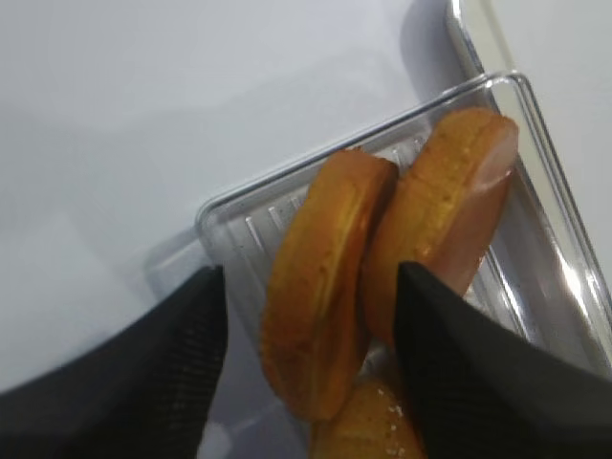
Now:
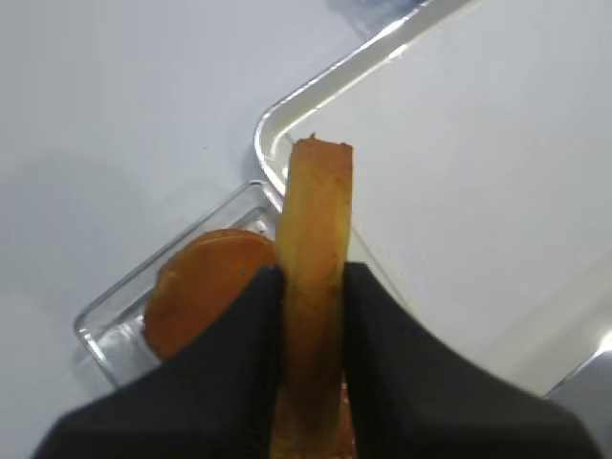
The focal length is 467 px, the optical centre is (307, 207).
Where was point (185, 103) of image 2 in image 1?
out of view
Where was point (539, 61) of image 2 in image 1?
out of view
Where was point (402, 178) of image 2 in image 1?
out of view
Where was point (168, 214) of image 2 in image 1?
[294, 80]
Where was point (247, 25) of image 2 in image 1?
out of view
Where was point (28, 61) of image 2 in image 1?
out of view
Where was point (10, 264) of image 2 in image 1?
[35, 109]
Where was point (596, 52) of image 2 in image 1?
out of view
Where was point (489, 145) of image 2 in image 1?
out of view
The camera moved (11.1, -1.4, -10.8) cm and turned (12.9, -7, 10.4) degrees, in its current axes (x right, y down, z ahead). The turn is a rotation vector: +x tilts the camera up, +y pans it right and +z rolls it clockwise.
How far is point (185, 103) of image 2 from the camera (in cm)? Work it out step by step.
In image 1: out of view, so can't triangulate
Estimated depth: about 34.1 cm
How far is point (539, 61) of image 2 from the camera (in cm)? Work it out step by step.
In image 1: out of view, so can't triangulate
Estimated depth: about 34.7 cm
